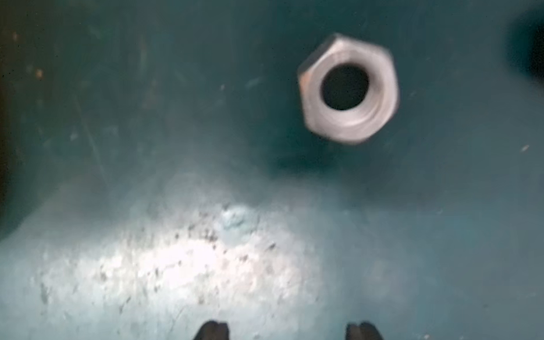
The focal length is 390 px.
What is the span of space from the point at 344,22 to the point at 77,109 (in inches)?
3.26

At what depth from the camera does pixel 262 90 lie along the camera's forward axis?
11.4cm

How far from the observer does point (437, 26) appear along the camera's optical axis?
10.6 centimetres

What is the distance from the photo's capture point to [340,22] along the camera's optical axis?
0.350ft

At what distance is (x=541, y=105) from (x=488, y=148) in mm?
18

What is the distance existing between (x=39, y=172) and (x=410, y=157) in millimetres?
115

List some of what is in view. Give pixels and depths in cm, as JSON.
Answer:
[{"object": "silver nut", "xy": [349, 87], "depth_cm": 11.2}]

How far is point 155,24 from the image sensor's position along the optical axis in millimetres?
108

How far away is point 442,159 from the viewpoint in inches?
4.68

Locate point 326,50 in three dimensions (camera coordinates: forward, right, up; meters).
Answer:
(0.106, 0.015, 0.031)

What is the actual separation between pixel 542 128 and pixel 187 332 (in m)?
0.13

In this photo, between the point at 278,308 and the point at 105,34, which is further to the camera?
the point at 278,308

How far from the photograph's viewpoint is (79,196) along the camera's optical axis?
12.6cm

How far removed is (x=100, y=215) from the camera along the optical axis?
128 millimetres

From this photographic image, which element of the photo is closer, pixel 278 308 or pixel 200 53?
pixel 200 53

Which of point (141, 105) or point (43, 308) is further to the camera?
point (43, 308)

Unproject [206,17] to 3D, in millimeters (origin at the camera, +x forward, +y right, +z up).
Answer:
(107, -18, 41)

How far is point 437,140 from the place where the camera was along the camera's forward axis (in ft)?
0.38
